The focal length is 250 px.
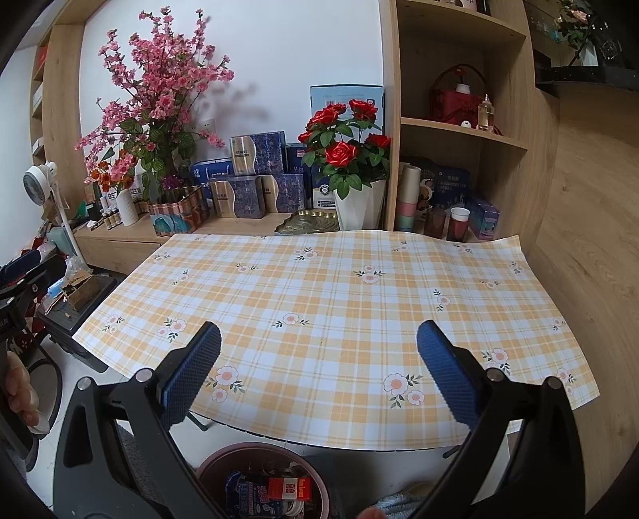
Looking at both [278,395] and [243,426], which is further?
[278,395]

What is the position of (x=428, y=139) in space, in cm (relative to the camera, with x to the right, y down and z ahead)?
(42.8, -45.7, 82.1)

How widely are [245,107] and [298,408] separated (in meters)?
1.11

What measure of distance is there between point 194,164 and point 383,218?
90.5 centimetres

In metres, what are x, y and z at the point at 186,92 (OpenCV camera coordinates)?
(-0.604, -0.741, 0.813)

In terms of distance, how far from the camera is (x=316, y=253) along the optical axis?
0.66m

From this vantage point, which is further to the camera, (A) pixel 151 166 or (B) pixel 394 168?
(A) pixel 151 166

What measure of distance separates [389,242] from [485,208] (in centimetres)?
39.8

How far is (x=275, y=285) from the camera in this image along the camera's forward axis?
0.55 m

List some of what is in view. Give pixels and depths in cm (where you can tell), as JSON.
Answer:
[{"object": "trash", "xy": [275, 493]}, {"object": "tablecloth", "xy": [340, 304], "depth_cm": 49.2}, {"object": "bin", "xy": [211, 471]}]

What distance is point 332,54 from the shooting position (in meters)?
0.74

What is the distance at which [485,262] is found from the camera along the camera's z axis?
1.931 ft

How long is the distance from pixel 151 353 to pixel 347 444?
0.39 metres

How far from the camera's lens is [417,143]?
84.0cm

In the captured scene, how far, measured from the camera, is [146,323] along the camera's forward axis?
1.423 feet

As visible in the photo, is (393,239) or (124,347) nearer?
(124,347)

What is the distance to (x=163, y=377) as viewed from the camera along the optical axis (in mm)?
65

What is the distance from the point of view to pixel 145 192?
3.362ft
